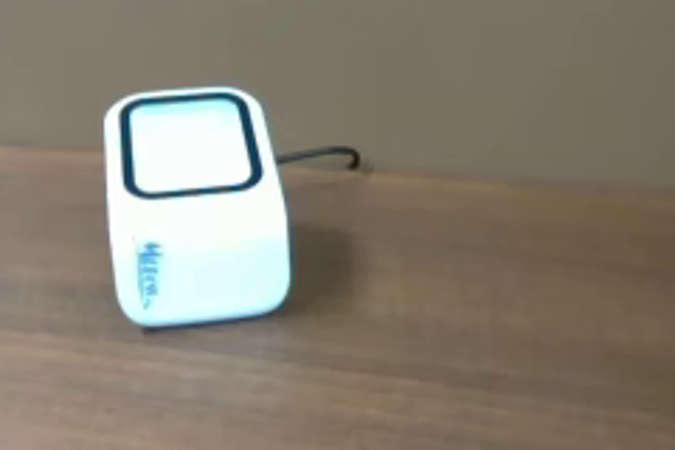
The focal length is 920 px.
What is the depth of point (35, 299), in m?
0.495
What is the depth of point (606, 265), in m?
0.518
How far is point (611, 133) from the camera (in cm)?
60.2
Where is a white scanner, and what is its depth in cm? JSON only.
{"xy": [201, 240], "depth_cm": 45.5}
